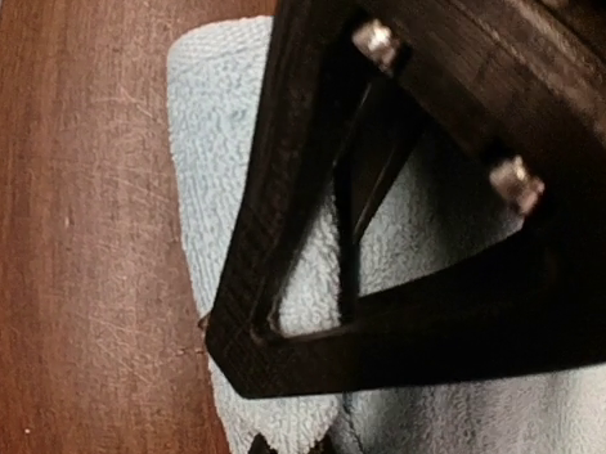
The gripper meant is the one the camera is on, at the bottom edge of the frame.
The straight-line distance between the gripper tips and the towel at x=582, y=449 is 0.093 meters.
